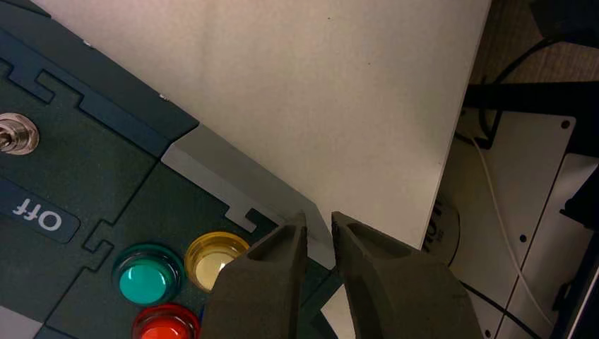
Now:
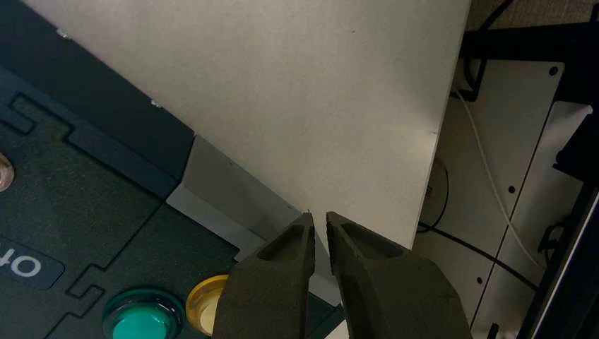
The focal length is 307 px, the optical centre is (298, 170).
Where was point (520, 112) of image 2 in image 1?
[533, 162]
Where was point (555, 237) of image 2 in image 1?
[568, 295]
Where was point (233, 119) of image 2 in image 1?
[255, 128]
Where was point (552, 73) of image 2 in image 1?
[564, 126]
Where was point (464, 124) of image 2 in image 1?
[478, 170]
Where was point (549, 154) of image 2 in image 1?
[561, 205]
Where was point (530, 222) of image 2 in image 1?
[541, 274]
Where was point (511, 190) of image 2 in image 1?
[523, 239]
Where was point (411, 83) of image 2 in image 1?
[419, 114]
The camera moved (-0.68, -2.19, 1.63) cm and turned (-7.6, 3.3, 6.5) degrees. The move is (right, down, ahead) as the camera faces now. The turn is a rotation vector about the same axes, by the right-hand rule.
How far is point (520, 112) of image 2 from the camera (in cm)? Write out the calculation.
Match in image 1: (533, 162)
Lens distortion: small
Corrected for the turn = (533, 162) rotated by (7.6, -3.3, -6.5) degrees = (505, 97)
Disparity in x = 505 - 520 = -15 px
Pixels from centre = 505 - 298 = 207 px
Depth = (focal length · move right - pixels from centre · move ahead) / disparity = (307 · (-0.68) - 207 · 1.63) / (-15) = (-208.76 - 337.41) / (-15) = -546.17 / (-15) = 36.4 cm
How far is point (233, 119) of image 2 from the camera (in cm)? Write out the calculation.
Match in image 1: (255, 128)
Lens distortion: small
Corrected for the turn = (255, 128) rotated by (7.6, -3.3, -6.5) degrees = (228, 91)
Disparity in y = 91 - 119 = -28 px
Pixels from centre = 91 - 170 = -79 px
Depth = (focal length · move down - pixels from centre · move ahead) / disparity = (307 · (-2.19) - (-79) · 1.63) / (-28) = (-672.33 - (-128.77)) / (-28) = -543.56 / (-28) = 19.4 cm
